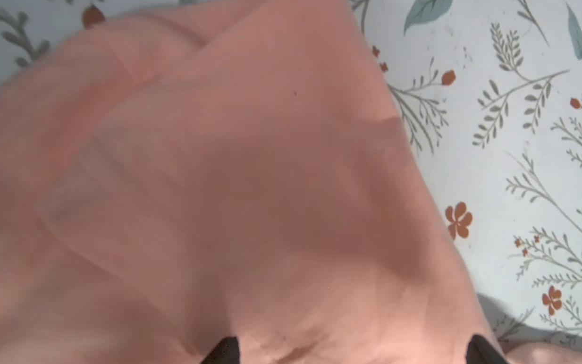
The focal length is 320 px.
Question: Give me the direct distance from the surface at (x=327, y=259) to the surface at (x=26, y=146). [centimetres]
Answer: 9.5 centimetres

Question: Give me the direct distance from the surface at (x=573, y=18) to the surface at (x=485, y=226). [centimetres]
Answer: 12.8 centimetres

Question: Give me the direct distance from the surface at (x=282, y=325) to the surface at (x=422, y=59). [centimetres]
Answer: 11.8 centimetres

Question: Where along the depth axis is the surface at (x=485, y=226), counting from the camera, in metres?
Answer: 0.139 metres

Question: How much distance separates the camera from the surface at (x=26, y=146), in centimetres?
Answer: 10.6 centimetres

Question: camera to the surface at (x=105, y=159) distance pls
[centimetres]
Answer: 10.8 centimetres

